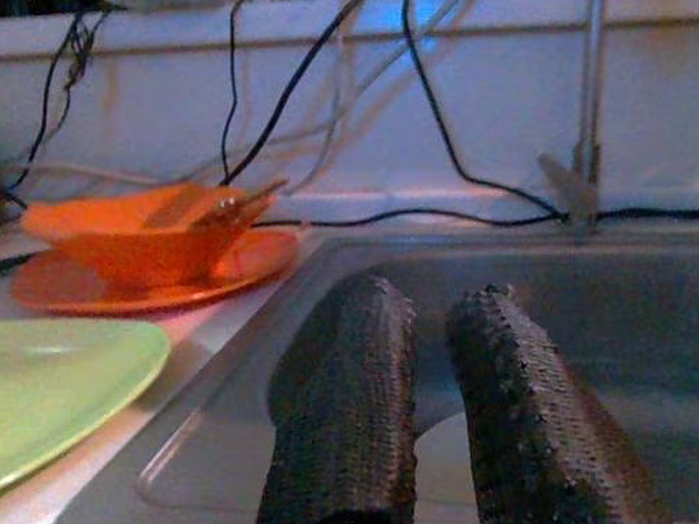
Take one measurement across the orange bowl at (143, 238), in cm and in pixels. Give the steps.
Physical size ~ 13.1 cm
Endpoints: (62, 250), (247, 224)
Size in pixels = sqrt((247 - 62)**2 + (250 - 224)**2) = 187 px
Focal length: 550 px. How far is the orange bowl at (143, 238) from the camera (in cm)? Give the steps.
Depth = focal length * physical size / size in pixels = 550 * 13.1 / 187 = 38.5 cm
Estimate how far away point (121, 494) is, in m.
0.21
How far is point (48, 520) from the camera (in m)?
0.20
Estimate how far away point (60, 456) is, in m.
0.24
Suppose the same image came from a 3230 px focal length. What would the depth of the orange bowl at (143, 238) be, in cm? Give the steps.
Depth = focal length * physical size / size in pixels = 3230 * 13.1 / 187 = 226.3 cm
